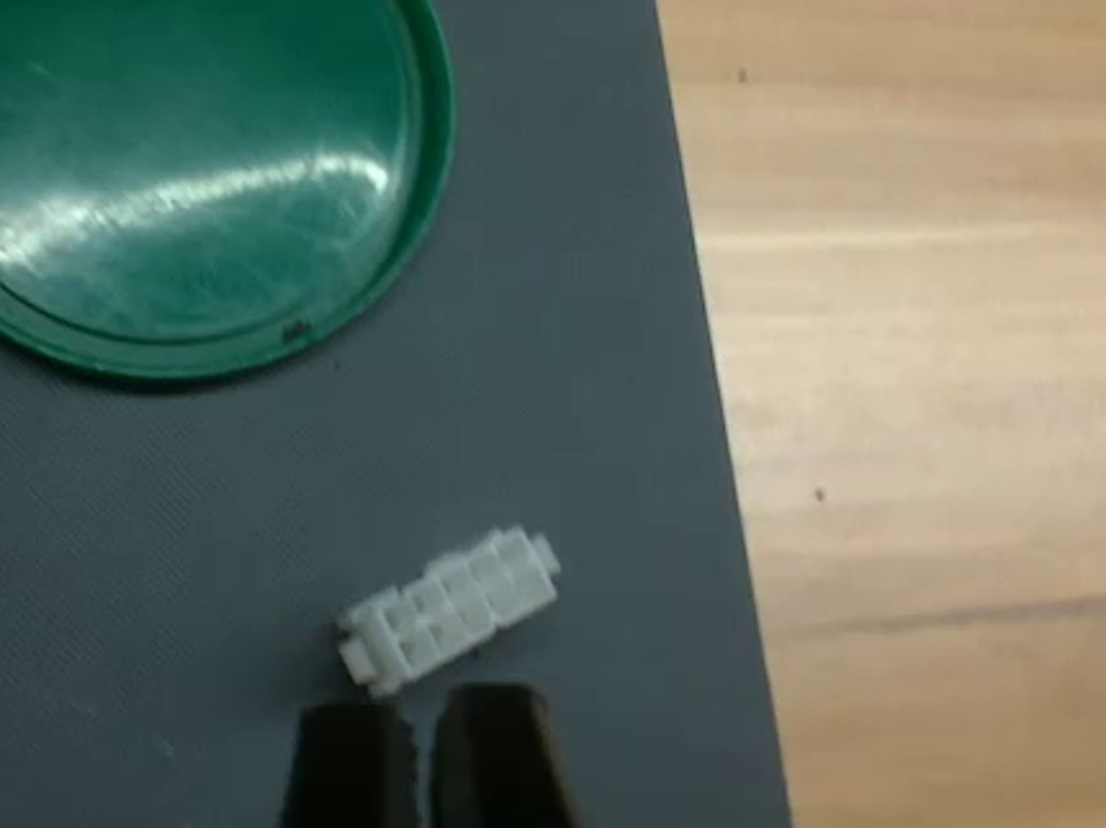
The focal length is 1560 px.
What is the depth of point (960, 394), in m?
0.24
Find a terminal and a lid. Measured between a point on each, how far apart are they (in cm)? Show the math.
Terminal: at (451, 605), depth: about 19.6 cm
Lid: at (160, 96), depth: about 23.3 cm
Difference across the image: about 7.8 cm
Depth difference = 23.3 - 19.6 = 3.7 cm
Straight-line distance = sqrt(difference across the image^2 + depth difference^2) = sqrt(7.8^2 + 3.7^2) = 8.6 cm
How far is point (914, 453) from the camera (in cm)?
24.1
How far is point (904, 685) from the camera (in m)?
0.23
